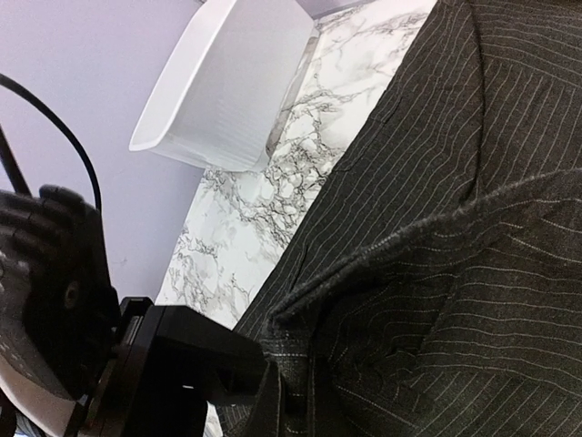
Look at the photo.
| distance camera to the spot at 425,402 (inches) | 7.6 |
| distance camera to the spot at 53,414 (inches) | 3.4 |
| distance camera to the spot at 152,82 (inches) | 23.4 |
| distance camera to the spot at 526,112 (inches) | 7.8 |
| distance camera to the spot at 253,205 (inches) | 18.3 |
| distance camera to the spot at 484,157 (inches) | 8.7 |
